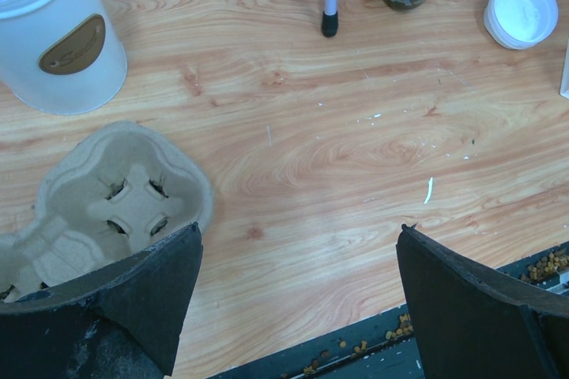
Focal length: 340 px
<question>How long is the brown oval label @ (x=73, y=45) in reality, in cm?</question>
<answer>5.4 centimetres end to end.</answer>
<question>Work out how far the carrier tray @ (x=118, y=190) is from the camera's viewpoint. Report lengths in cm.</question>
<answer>It's 28.4 centimetres away.</answer>
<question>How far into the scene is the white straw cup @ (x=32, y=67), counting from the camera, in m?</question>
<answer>0.243 metres, roughly.</answer>
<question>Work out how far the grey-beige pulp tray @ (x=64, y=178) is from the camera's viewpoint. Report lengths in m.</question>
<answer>Its depth is about 0.235 metres.</answer>
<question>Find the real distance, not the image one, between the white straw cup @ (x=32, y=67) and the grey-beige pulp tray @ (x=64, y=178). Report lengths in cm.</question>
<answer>Straight line: 8.6 centimetres.</answer>
